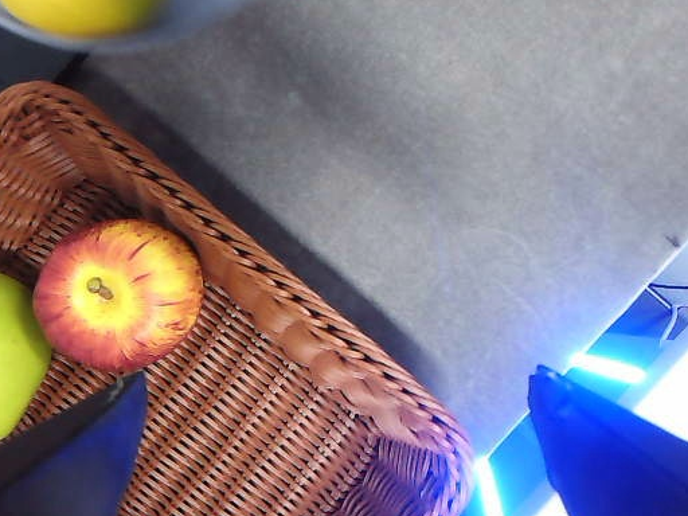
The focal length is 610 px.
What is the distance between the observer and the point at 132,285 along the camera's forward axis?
273 mm

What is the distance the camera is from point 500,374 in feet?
1.12

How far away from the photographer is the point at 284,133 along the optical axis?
34.8 centimetres

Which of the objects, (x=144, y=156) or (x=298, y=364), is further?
(x=298, y=364)

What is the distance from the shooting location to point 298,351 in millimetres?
325

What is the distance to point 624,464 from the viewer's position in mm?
80

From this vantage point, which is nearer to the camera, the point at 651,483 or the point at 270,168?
the point at 651,483

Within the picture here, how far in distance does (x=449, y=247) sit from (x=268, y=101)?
13.2 centimetres

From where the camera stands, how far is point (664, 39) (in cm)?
33.6

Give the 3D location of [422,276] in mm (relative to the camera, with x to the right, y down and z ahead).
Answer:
(44, 10, 344)

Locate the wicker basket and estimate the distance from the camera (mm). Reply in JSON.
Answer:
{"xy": [304, 331], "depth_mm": 300}

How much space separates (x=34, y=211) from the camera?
1.124 feet

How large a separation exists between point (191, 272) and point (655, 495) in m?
0.24

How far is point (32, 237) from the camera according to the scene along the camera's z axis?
0.35 meters

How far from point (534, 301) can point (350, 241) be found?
0.11m

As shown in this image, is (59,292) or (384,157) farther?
(384,157)

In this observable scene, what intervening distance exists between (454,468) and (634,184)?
18.3cm

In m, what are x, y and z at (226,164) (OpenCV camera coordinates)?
(-0.067, -0.054, 0.350)
